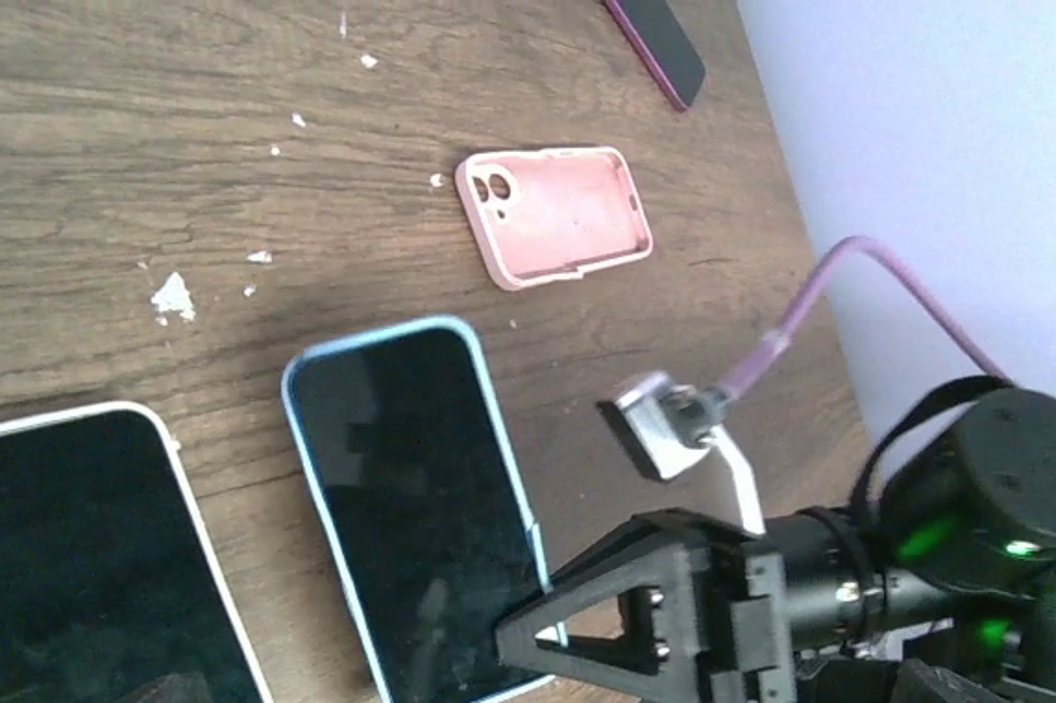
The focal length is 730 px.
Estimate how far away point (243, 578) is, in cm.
27.4
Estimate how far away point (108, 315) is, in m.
0.259
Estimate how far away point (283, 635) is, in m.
0.281
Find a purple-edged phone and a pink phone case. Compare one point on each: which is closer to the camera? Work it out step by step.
Purple-edged phone: at (664, 65), depth ≈ 56.5 cm
Pink phone case: at (553, 213), depth ≈ 44.1 cm
Compare the depths: 44.1 < 56.5
Answer: pink phone case
